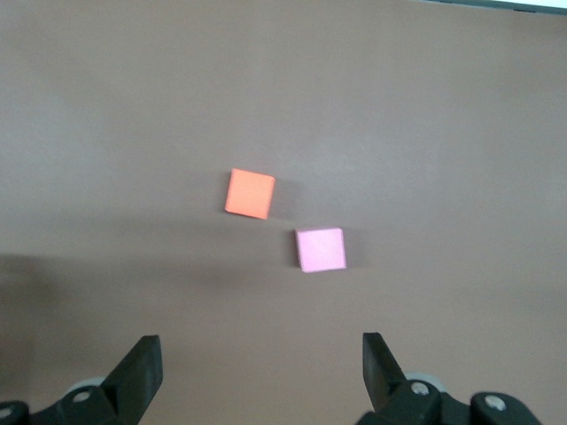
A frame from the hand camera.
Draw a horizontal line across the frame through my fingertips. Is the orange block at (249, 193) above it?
Yes.

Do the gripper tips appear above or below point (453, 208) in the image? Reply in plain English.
The gripper tips appear below point (453, 208) in the image.

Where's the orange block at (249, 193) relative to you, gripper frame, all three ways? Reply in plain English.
Move the gripper 3.8 cm to the left, 5.1 cm up and 33.5 cm forward.

